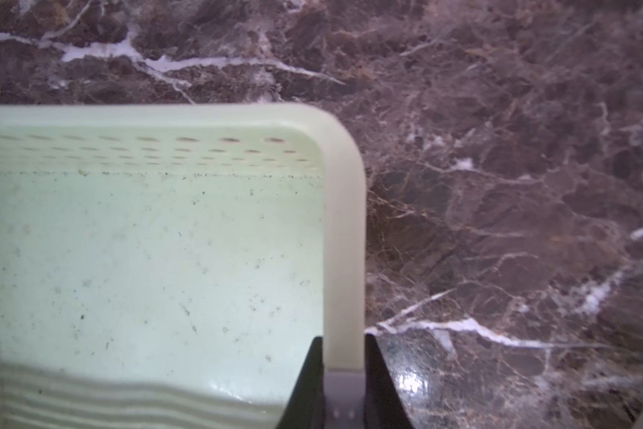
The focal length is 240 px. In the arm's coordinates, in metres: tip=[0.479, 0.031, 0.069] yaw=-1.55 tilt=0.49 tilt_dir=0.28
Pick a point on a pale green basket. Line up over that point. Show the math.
Pale green basket: at (179, 222)
Spot straight below the gripper: (339, 350)
Gap right in the image ≈ -0.112 m
Gap up in the image ≈ 0.044 m
Image right, in the arm's axes = (cos(yaw), sin(yaw)) = (cos(-1.55), sin(-1.55)) = (0.021, -1.000)
Image up, in the arm's axes = (-sin(yaw), cos(yaw)) = (1.000, 0.021)
Move = gap right · image right + gap up · image up = -0.112 · (0.021, -1.000) + 0.044 · (1.000, 0.021) = (0.042, 0.113) m
Goal = tip + move = (0.479, 0.031) + (0.042, 0.113) = (0.521, 0.144) m
Length of the move = √(0.042² + 0.113²) = 0.121 m
Lined up already (within 0.02 m)? 0.121 ≥ 0.02, so no
